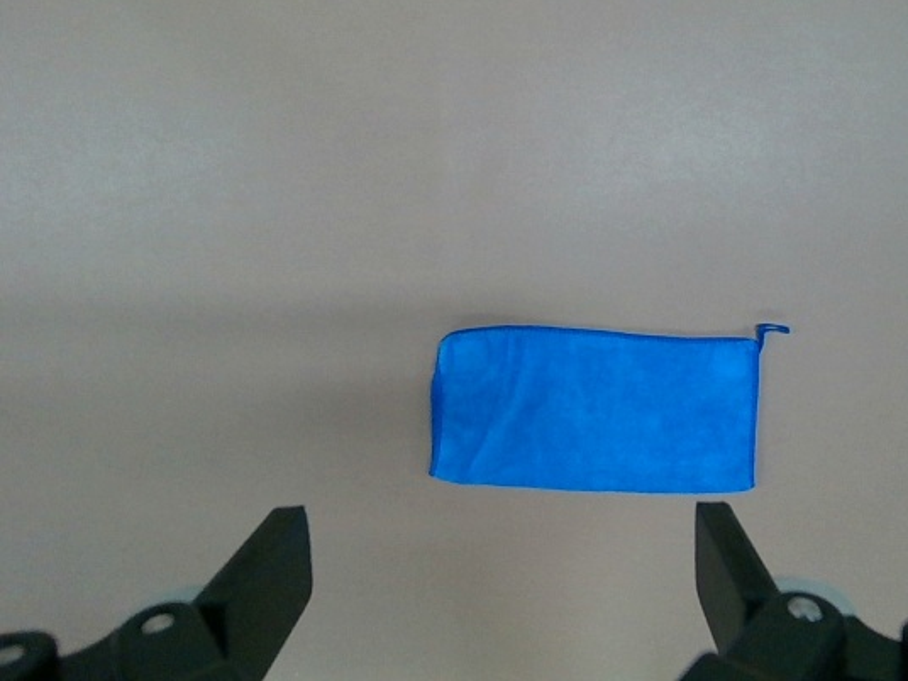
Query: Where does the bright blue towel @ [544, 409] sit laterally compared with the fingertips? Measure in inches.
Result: 0.5 inches right.
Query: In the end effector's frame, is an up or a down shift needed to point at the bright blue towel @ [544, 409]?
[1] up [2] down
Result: 2
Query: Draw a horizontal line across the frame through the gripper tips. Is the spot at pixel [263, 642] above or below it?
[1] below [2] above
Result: 1
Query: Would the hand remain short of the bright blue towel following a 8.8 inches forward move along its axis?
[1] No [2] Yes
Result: 2
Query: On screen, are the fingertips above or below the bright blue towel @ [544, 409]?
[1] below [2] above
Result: 1
